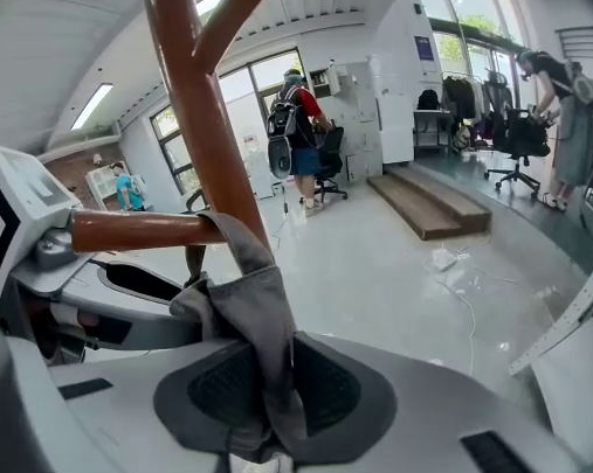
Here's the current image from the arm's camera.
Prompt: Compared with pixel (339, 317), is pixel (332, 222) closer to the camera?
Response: Nope.

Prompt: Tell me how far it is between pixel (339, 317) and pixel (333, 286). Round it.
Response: 0.24 meters.

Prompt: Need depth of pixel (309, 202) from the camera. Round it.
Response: 2.18 meters.

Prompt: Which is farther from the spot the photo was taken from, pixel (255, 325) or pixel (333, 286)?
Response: Pixel (333, 286).

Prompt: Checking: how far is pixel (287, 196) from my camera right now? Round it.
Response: 3.09 meters.

